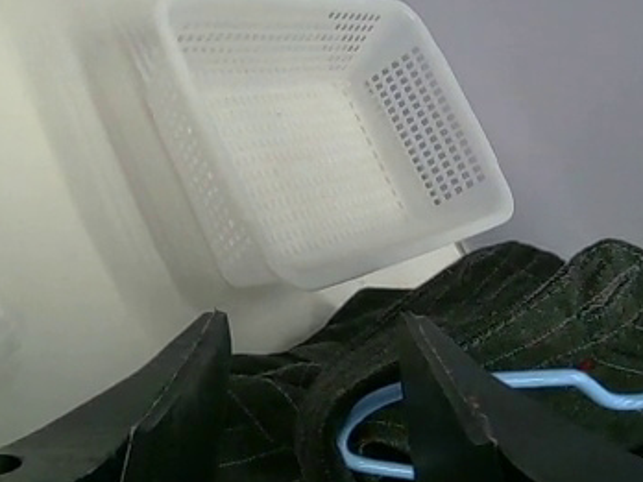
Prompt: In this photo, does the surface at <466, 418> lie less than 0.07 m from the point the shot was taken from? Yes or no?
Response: no

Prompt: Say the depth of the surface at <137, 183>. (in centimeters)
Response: 59.4 cm

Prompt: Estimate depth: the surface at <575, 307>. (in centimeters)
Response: 16.5 cm

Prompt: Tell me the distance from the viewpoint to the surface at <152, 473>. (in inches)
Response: 3.4 in

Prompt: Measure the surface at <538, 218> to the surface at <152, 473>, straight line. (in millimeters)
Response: 811 mm

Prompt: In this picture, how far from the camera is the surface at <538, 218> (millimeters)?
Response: 848 mm

